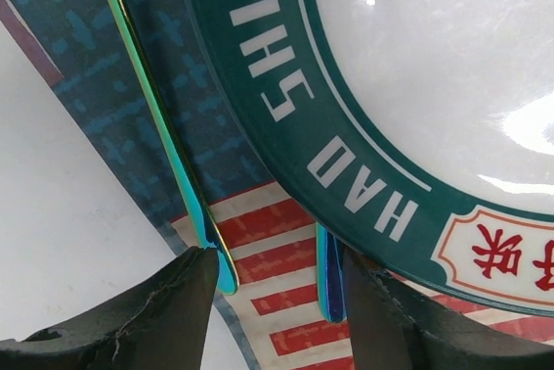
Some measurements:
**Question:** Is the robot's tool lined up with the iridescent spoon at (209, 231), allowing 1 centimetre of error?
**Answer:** No

